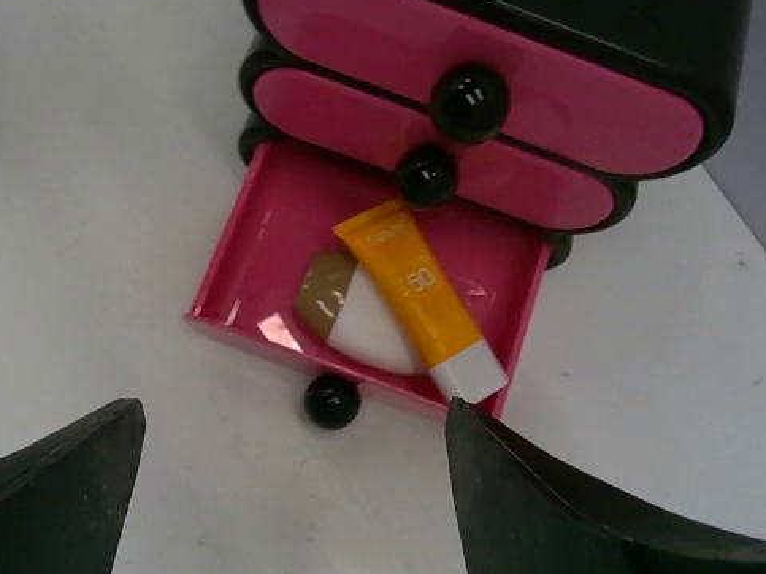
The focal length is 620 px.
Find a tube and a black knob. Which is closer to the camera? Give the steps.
Tube: pixel (384, 237), depth ≈ 32.9 cm
Black knob: pixel (471, 94), depth ≈ 22.5 cm
Comparison: 22.5 < 32.9
Answer: black knob
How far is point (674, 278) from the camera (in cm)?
40.3
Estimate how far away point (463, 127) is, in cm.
23.0
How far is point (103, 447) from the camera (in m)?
0.123
